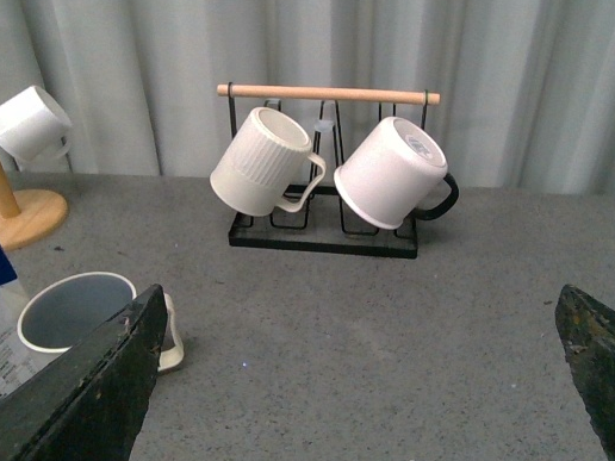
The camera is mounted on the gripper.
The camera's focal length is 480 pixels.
Let's figure out how wide the mug seen at column 398, row 163 is. (in cm)
Approx. 12.2 centimetres
In this picture, how far from the camera is the mug seen at column 398, row 163 (cm)?
Approx. 46.5 centimetres
What depth would a depth sensor at the camera report for the cup seen at column 30, row 122 (cm)?
Approx. 54.1 centimetres
